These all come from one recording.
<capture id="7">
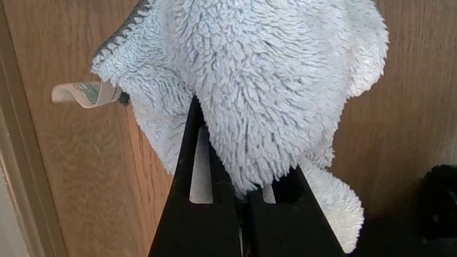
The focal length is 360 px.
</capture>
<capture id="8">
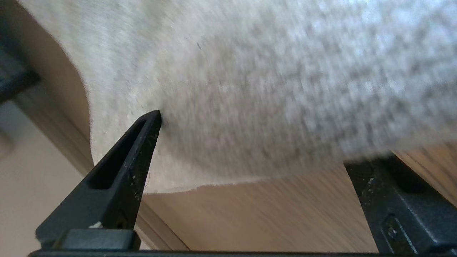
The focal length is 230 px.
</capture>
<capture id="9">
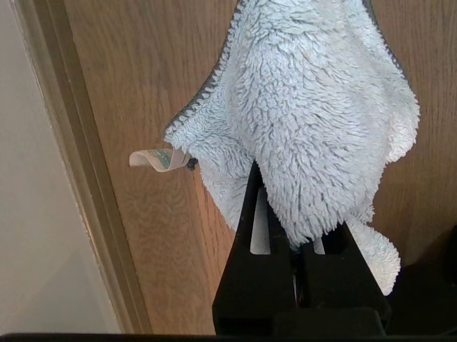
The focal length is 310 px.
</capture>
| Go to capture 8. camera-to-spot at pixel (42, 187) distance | 57.0 centimetres |
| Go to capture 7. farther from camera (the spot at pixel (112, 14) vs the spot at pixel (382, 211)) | the spot at pixel (382, 211) |
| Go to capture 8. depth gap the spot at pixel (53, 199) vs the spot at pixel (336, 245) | 37.0 centimetres |
